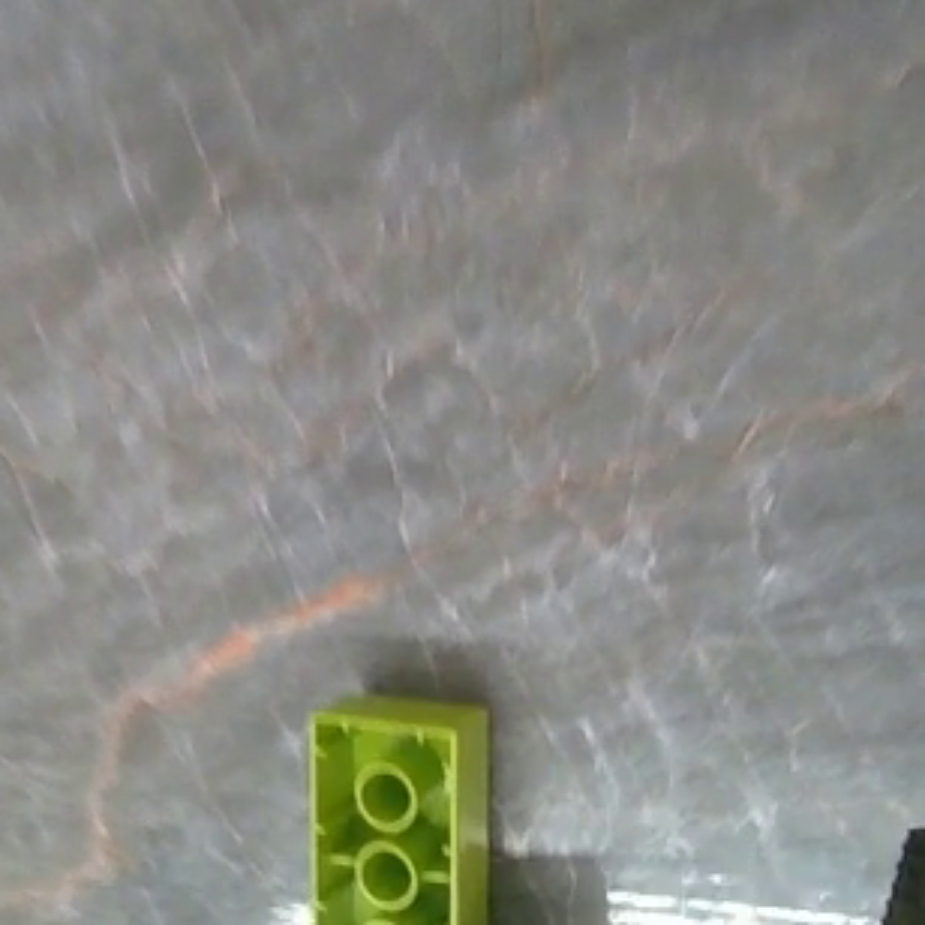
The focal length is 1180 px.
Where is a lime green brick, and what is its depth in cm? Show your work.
Location: (394, 764)
Endpoints: (313, 861), (485, 861)
Apparent size = 485 - 313 = 172 px
Real size ≈ 3.5 cm
Depth = focal length × real size / apparent size = 1180 × 3.5 / 172 = 24.0 cm
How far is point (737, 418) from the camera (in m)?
0.222
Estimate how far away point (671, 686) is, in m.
0.229
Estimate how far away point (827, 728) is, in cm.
21.7
